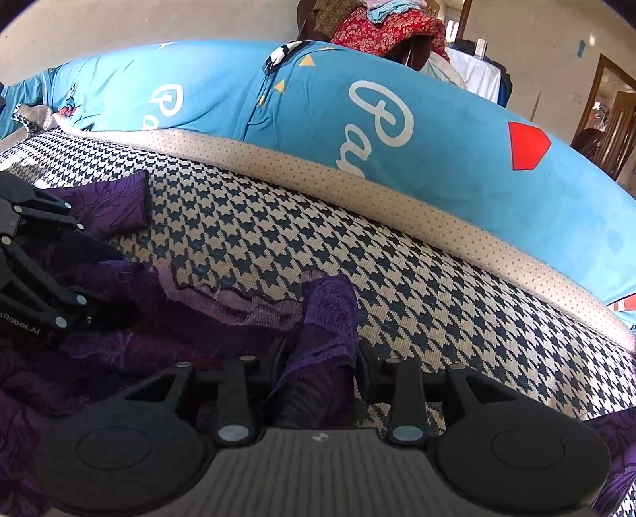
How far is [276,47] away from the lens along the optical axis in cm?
29.2

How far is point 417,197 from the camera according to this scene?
0.988 feet

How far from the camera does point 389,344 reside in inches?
7.83

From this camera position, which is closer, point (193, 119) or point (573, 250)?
point (573, 250)

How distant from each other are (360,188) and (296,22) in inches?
55.14

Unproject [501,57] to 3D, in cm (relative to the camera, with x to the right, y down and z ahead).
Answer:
(214.2, -257.1, 225.3)

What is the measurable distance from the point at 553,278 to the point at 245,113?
16.56 inches

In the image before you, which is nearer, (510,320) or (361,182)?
(510,320)

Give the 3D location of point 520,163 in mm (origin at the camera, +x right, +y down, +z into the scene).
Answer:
(218, -123, 250)

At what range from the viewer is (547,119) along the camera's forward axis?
234.1cm

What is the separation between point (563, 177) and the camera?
9.26 inches

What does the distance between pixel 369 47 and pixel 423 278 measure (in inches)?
46.14

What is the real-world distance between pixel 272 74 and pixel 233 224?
199 mm

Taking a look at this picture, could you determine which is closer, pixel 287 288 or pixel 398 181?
pixel 287 288

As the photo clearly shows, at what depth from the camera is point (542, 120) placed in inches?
93.88

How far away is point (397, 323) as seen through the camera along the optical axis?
0.700 feet

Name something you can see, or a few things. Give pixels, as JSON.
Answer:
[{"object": "garment", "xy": [159, 348]}]

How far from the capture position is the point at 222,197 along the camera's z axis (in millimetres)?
291
